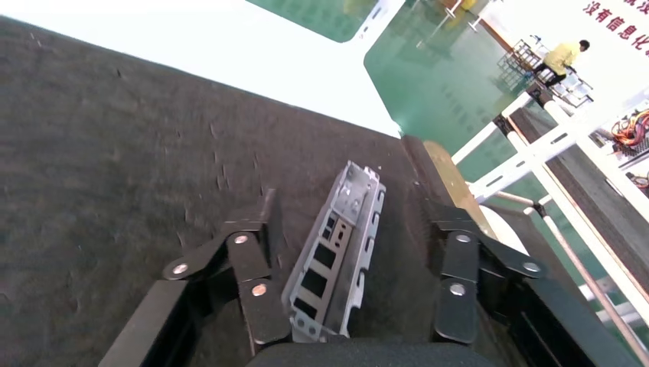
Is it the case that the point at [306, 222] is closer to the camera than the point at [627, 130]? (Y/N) Y
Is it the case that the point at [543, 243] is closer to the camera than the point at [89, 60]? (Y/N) N
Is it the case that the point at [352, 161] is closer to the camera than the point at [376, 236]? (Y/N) N
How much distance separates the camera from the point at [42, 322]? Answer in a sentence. Judging by eye, the point at [42, 322] is 5 inches from the camera.
